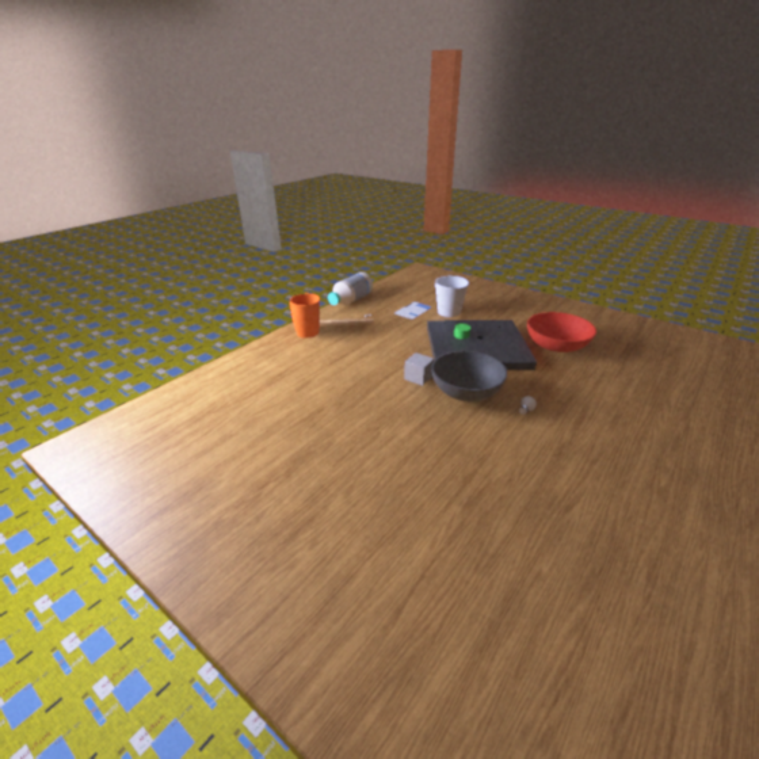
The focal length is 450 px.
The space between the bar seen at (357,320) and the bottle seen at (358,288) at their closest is 6.1 cm.
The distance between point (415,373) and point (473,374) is 11.3 cm.
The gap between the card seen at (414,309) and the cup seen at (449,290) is 2.3 cm.
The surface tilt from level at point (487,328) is 0°.
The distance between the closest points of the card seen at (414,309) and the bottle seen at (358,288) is 10.8 cm.
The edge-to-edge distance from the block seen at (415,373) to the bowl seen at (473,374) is 1.2 cm.
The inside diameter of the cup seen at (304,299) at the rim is 6.2 cm.
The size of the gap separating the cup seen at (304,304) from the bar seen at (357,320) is 1.5 cm.
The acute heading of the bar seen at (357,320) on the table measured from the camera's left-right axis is 4°.
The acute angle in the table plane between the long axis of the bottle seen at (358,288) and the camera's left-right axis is 54°.
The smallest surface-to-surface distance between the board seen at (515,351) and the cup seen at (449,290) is 5.3 cm.
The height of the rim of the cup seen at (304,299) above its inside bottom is 7.7 cm.
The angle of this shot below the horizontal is 33°.
